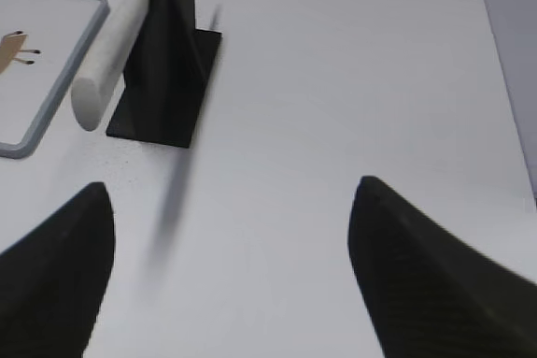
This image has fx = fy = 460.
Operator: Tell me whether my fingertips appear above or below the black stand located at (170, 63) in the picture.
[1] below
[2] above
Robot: [1] below
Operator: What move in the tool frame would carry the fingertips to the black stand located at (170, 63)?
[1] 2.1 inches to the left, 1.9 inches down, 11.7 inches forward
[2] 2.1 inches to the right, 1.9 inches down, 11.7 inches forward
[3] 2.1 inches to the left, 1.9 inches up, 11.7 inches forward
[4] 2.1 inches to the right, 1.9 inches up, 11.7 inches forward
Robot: [1] 2.1 inches to the left, 1.9 inches down, 11.7 inches forward
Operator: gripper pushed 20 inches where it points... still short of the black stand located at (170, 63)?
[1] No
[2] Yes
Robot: [1] No
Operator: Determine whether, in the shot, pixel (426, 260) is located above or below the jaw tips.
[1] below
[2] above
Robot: [1] below
